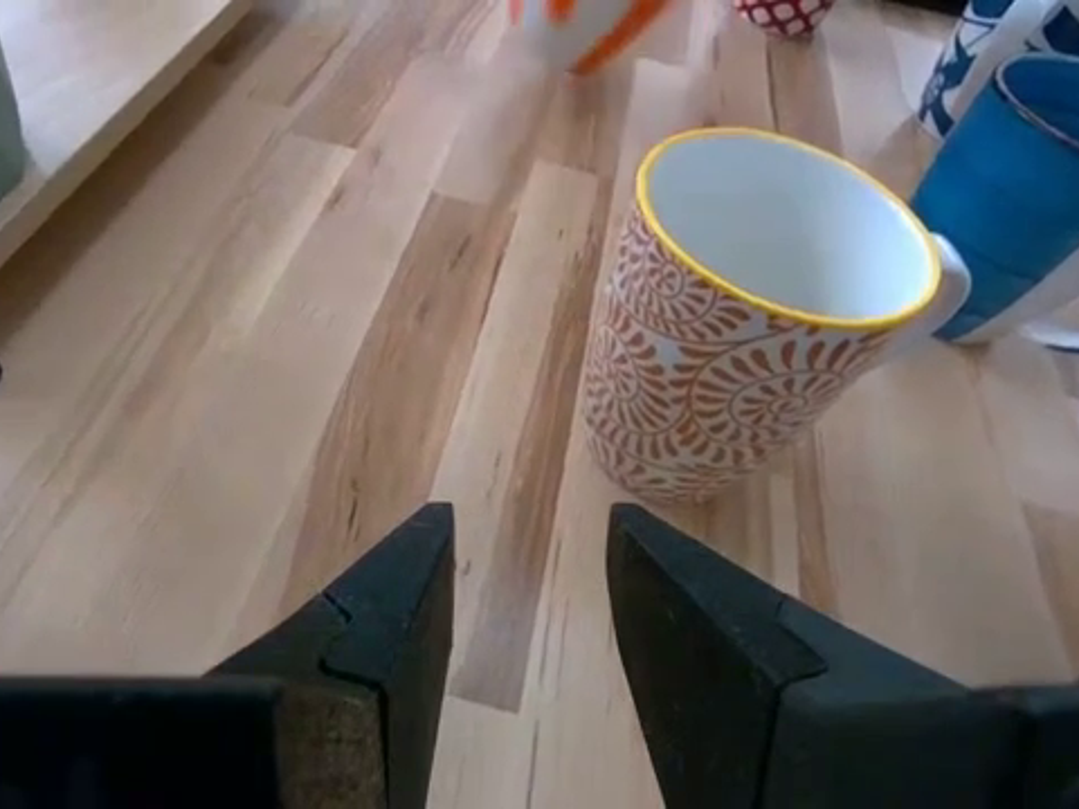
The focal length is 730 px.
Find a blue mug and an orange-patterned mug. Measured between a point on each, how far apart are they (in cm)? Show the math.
Blue mug: pixel (1050, 192), depth ~ 26.9 cm
Orange-patterned mug: pixel (781, 279), depth ~ 24.7 cm
Gap across the image ~ 11.7 cm
Depth gap = 26.9 - 24.7 = 2.2 cm
Straight-line distance = sqrt(gap across the image**2 + depth gap**2) = sqrt(11.7**2 + 2.2**2) = 11.9 cm
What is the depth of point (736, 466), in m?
0.24
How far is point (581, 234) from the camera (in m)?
0.35
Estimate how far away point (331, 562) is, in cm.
23.5
